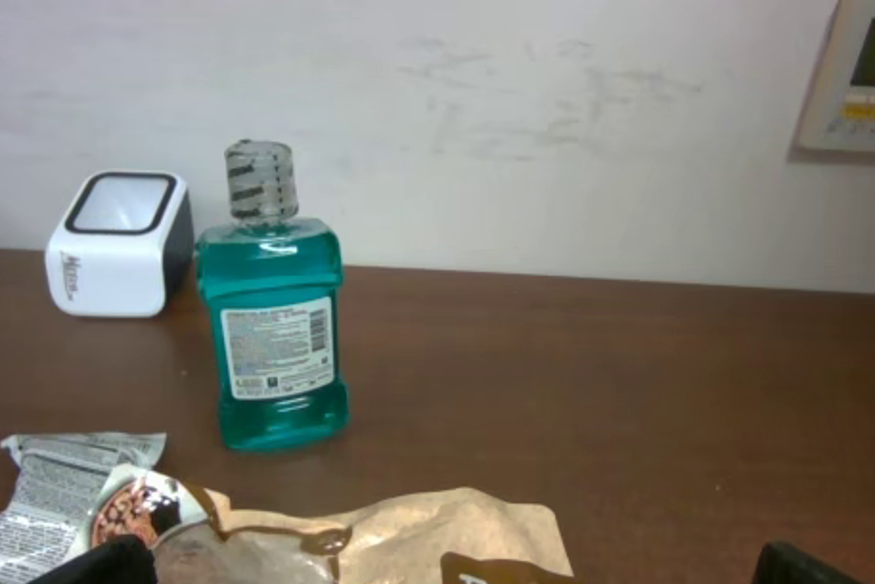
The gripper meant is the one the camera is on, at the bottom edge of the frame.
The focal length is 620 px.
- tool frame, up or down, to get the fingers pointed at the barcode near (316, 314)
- Down.
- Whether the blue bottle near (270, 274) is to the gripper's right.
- No.
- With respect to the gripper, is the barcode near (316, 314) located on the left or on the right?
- Left.
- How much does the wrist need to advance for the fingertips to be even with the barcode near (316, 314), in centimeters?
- 24.7 cm.
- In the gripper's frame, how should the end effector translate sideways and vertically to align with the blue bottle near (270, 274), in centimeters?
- 9.4 cm left and 3.0 cm down.
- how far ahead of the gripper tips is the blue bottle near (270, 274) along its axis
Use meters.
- 0.233 m.
